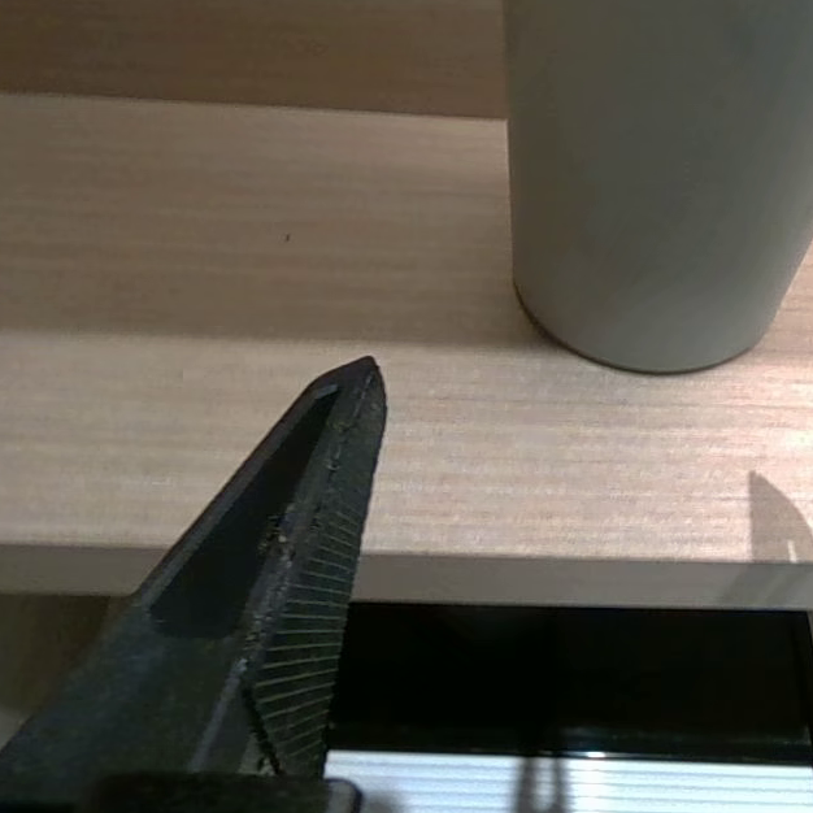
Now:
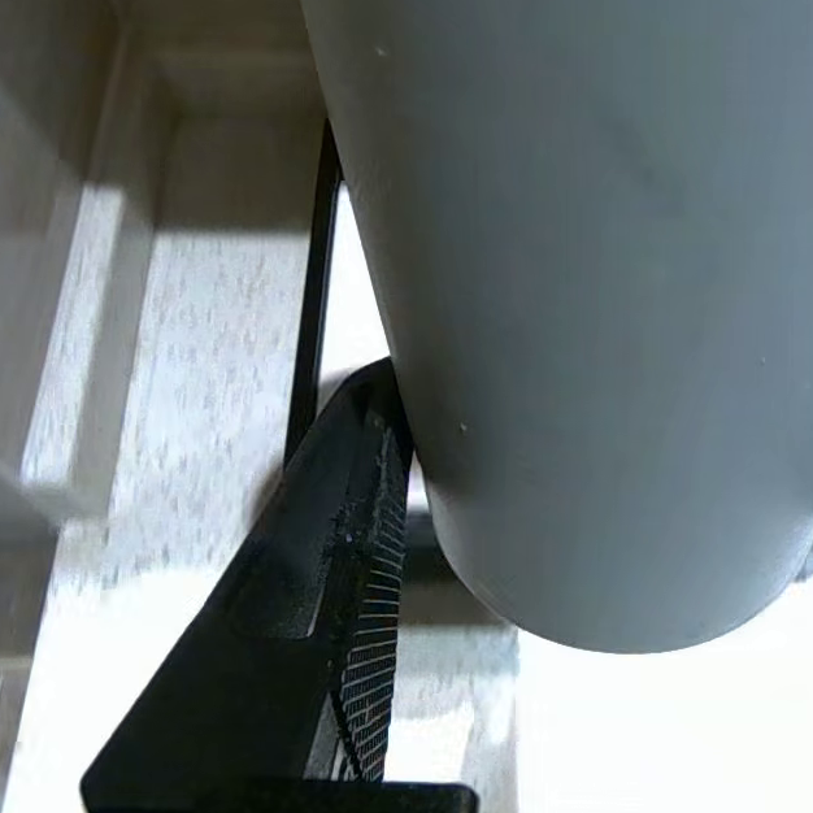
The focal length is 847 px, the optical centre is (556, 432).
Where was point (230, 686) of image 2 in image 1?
on the gripper
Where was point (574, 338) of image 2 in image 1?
moved
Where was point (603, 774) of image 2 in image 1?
out of view
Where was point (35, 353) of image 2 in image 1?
out of view
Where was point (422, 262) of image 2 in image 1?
on the gripper
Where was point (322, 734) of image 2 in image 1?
on the gripper
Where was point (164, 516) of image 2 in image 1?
out of view
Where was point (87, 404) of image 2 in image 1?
out of view
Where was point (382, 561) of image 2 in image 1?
on the gripper
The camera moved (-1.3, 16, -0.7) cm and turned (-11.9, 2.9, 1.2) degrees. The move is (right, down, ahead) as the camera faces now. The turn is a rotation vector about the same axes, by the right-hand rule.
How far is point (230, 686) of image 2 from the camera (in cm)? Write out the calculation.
Same point in image 1: it moves with the camera, so can't triangulate
Depth by eye ≈ 7.6 cm
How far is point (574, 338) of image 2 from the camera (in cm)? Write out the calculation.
Same point in image 1: it moved, so can't triangulate
Depth by eye ≈ 7.7 cm
